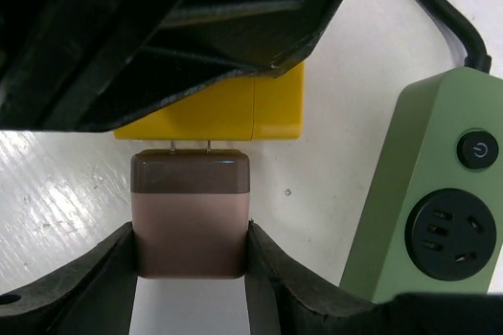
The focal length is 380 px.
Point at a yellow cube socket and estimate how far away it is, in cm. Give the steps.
Pixel: (238, 108)
Opposite edges: (121, 138), (302, 100)
Span in pixels = √((302 - 121)² + (138 - 100)²) = 185 px
Physical span ≈ 5.6 cm
Distance from the camera = focal length × physical span / span in pixels = 380 × 5.6 / 185 = 11.5 cm
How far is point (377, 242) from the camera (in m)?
0.16
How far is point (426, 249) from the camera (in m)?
0.14
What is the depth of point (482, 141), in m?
0.15
